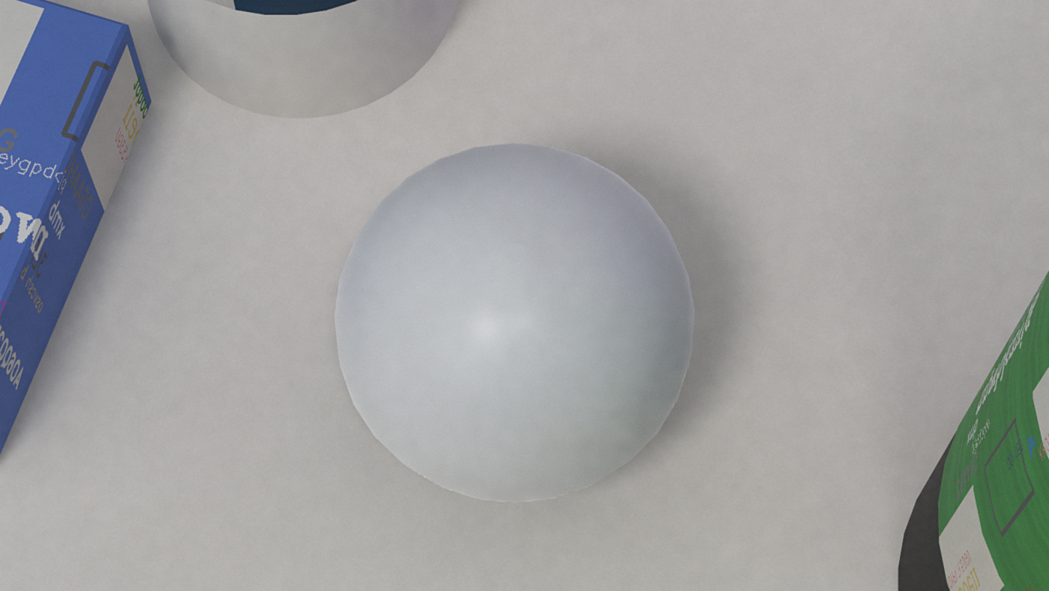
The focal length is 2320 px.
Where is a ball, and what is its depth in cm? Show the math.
Location: (514, 322)
Edges: (495, 144), (534, 500)
Apparent span = sqrt((534 - 495)**2 + (500 - 144)**2) = 358 px
Real span ~ 5.8 cm
Distance from the camera = focal length * real span / apparent span = 2320 * 5.8 / 358 = 37.6 cm
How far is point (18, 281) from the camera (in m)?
0.39
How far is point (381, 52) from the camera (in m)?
0.42
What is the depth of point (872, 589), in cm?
40.3
